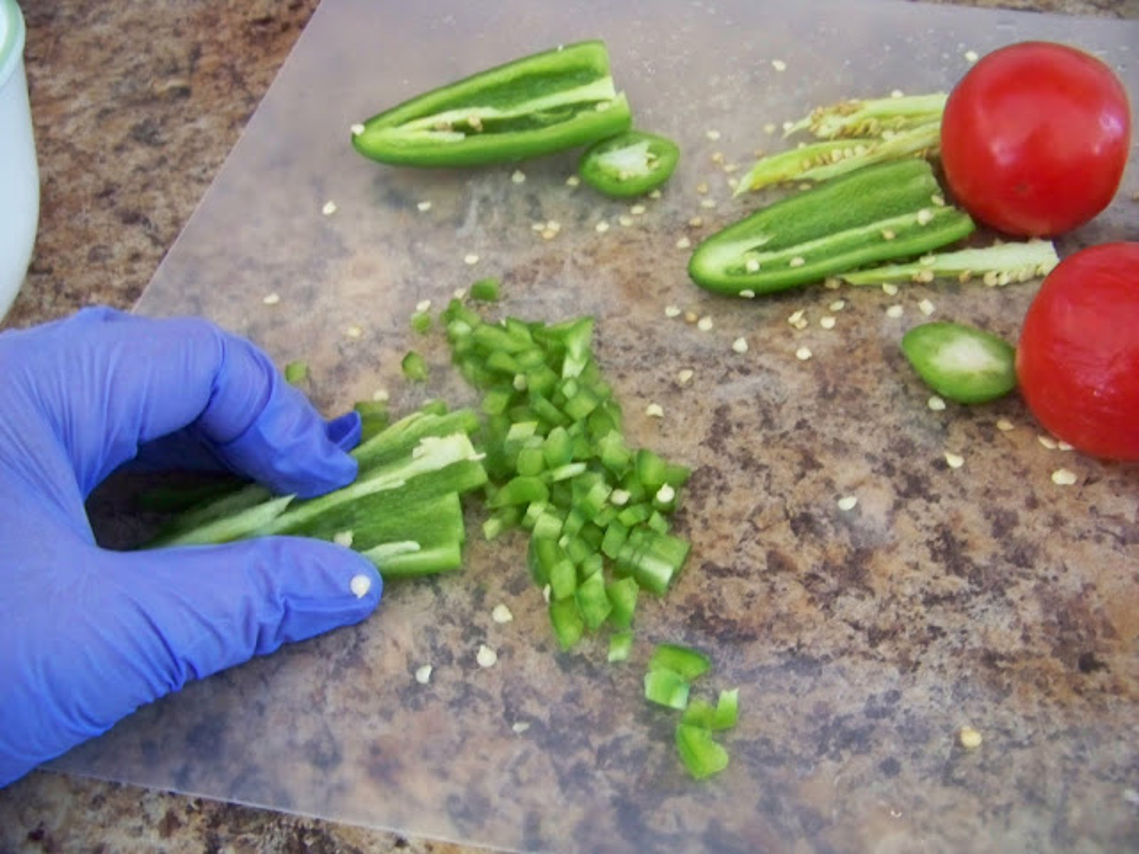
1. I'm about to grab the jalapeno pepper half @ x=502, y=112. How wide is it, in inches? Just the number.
0.9
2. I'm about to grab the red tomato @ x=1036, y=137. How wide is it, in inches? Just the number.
1.8
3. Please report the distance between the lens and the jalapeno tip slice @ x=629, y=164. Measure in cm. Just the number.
44.8
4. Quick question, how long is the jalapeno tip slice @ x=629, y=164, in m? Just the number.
0.025
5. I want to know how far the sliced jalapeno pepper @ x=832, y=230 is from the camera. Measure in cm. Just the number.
42.8
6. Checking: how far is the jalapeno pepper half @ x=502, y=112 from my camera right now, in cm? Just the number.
45.7
